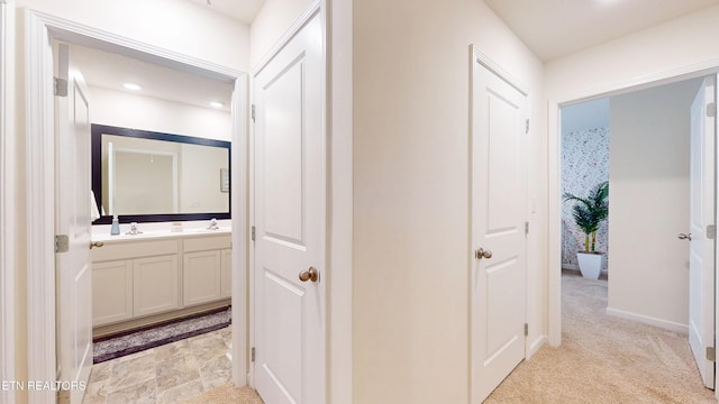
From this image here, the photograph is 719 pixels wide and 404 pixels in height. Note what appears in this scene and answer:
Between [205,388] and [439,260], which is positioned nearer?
[439,260]

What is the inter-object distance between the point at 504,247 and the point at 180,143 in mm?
3591

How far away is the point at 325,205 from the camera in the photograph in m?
1.10

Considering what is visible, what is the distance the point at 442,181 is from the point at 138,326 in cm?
321

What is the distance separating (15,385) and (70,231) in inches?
26.7

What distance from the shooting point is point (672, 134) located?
272 centimetres

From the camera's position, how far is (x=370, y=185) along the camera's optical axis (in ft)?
3.48

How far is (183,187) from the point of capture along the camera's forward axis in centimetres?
338

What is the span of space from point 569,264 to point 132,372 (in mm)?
6316

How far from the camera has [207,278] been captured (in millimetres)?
3086

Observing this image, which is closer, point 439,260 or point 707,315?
point 439,260

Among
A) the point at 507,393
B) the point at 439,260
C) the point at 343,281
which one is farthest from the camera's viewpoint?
the point at 507,393

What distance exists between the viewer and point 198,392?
1815 mm

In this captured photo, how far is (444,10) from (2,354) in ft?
8.11

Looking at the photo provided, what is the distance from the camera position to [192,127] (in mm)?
3445

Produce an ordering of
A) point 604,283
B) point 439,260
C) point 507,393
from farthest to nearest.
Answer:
point 604,283 > point 507,393 > point 439,260

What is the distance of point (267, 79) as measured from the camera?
1650 mm

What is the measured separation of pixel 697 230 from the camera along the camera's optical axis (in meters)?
2.10

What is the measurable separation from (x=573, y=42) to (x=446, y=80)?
5.03 ft

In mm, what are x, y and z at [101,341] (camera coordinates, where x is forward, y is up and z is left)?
(2475, -1233, 2274)

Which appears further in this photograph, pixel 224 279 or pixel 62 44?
pixel 224 279

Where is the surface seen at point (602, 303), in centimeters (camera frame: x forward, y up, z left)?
(339, -123, -294)

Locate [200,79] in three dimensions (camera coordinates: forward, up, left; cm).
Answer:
(275, 120, 156)
